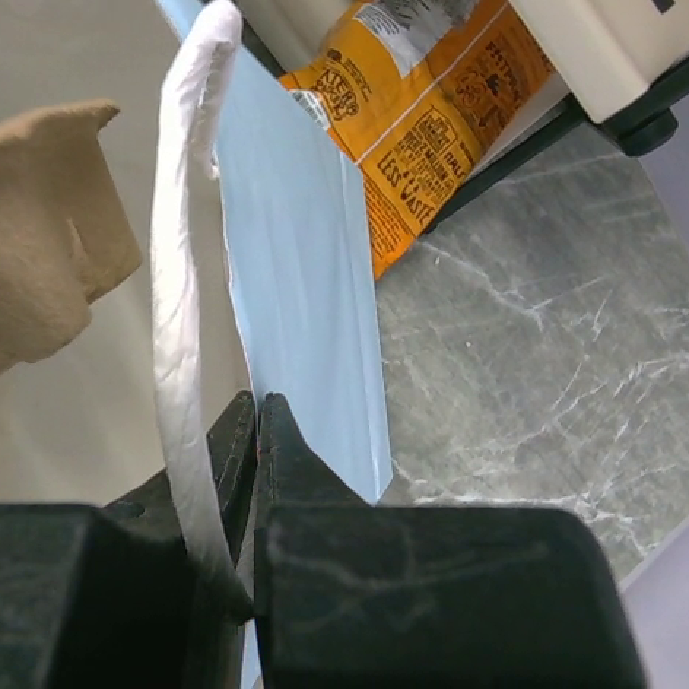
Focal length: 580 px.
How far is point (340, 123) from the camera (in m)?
0.407
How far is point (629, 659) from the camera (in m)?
0.030
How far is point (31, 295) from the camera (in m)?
0.129
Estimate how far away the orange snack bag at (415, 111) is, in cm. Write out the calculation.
Physical span: about 15.4 cm
Edges: (332, 30), (473, 168)
Span in pixels = sqrt((473 - 332)^2 + (168 - 30)^2) = 197 px
Distance = focal length * physical span / span in pixels = 580 * 15.4 / 197 = 45.3 cm
